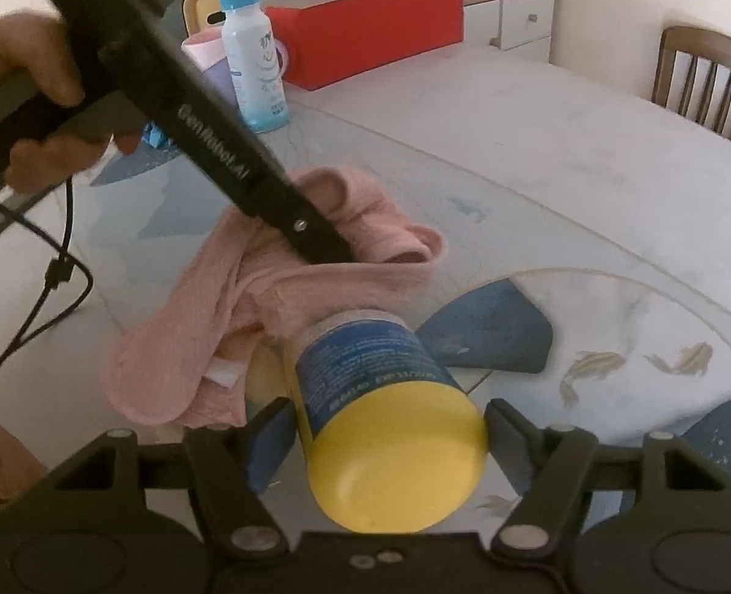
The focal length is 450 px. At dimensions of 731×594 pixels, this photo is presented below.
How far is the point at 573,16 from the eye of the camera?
0.967 m

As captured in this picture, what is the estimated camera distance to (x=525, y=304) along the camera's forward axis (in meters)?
0.264

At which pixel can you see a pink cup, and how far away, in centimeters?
(206, 52), 43.5 centimeters

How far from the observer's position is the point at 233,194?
153 mm

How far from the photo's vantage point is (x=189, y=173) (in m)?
0.417

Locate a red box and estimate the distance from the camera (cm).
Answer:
[371,25], 50.7 cm

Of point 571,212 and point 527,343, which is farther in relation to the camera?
point 571,212

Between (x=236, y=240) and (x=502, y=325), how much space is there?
156mm

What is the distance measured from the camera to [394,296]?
0.637 feet

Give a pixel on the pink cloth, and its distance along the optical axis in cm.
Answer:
[255,300], 19.6 cm

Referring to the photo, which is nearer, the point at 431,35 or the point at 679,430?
the point at 679,430

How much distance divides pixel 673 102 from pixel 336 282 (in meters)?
1.143

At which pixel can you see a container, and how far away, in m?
(383, 404), 0.117 m

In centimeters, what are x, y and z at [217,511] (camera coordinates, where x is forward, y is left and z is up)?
(6.2, 2.3, -3.3)

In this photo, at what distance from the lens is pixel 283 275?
0.191m

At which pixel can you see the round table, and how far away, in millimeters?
(646, 202), 322 millimeters

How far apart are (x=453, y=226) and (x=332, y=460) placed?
9.20 inches

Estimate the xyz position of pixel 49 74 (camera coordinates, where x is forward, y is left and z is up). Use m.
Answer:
(0.132, 0.127, 0.088)

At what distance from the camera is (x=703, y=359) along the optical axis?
220 millimetres

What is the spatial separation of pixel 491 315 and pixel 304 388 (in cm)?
15.5

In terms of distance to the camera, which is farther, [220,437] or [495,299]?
[495,299]

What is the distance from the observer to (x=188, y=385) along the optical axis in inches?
7.42
